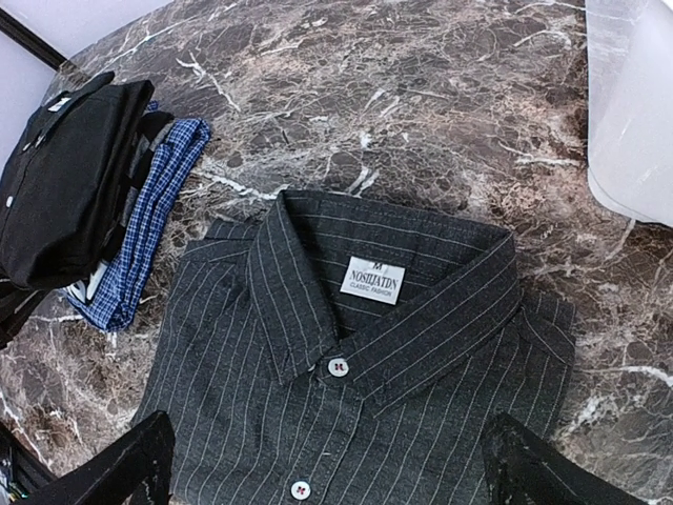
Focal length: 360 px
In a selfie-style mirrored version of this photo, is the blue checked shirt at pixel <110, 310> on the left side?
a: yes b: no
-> b
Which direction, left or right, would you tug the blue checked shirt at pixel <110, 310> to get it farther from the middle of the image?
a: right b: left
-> b
